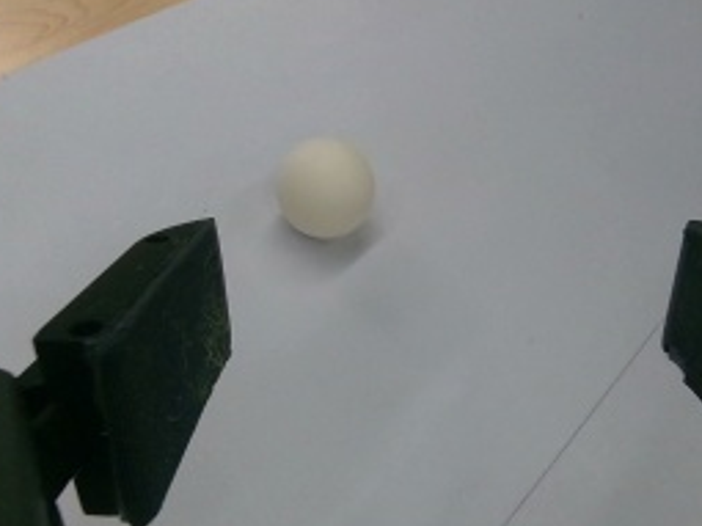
Edge to edge, the white ball @ (326, 177) spans 3.6 cm.
The image puts the white ball @ (326, 177) at a depth of 22.5 cm.
